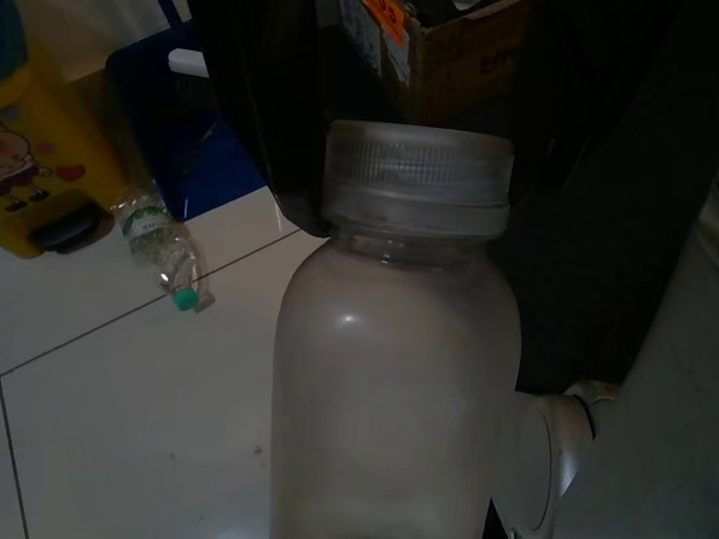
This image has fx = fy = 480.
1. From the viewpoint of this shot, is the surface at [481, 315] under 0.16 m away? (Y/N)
Y
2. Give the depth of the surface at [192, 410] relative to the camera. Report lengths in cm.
52.9 cm
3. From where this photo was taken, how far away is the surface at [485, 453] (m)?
0.110 m
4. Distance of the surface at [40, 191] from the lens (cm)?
55.5 cm
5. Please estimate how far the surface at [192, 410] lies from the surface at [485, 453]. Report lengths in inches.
19.0 in
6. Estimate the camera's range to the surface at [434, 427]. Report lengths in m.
0.099 m
